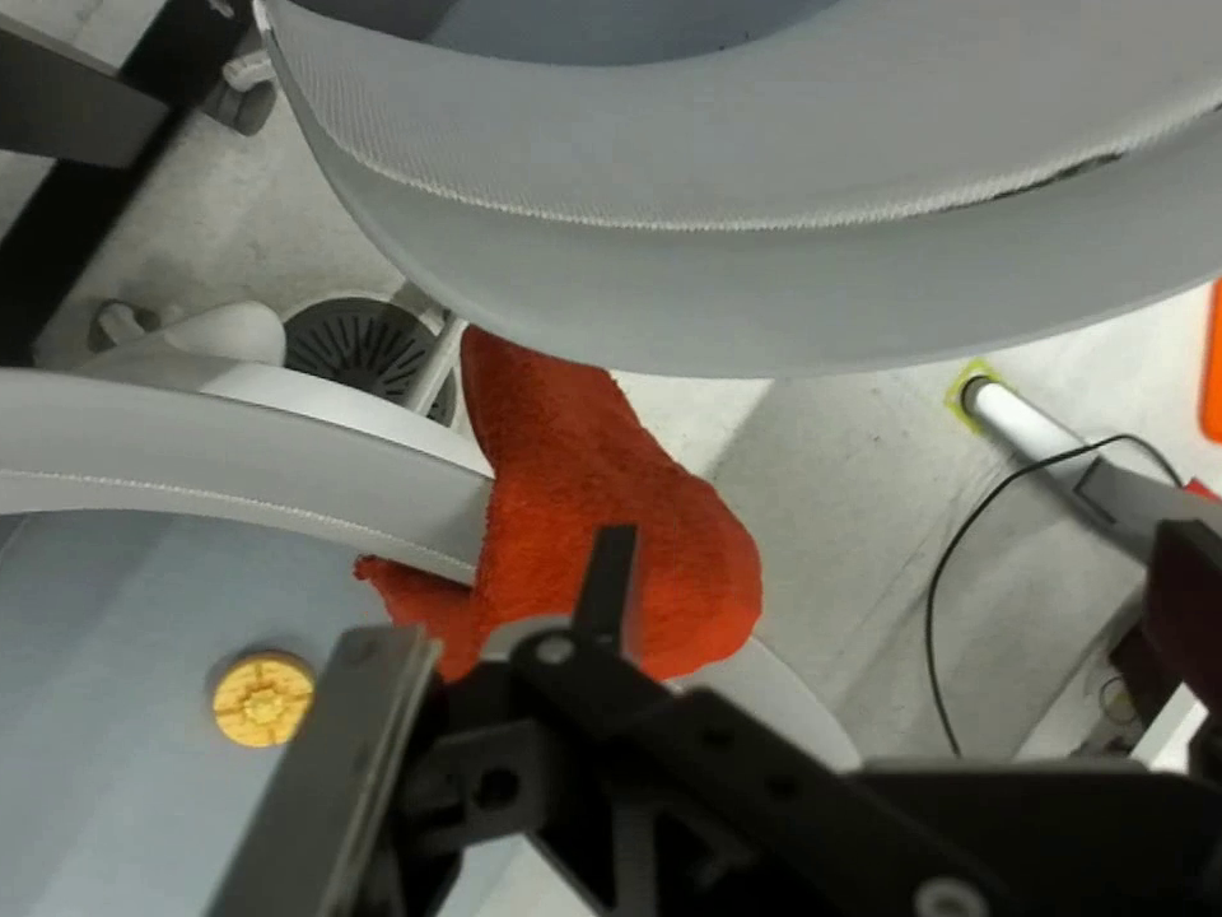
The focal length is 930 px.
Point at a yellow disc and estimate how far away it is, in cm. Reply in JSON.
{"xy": [267, 685], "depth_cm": 72.0}
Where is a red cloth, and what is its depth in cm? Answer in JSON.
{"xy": [589, 475], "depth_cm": 32.5}
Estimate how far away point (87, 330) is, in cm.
101.0
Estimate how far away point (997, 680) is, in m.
1.432
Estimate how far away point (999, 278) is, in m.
0.257
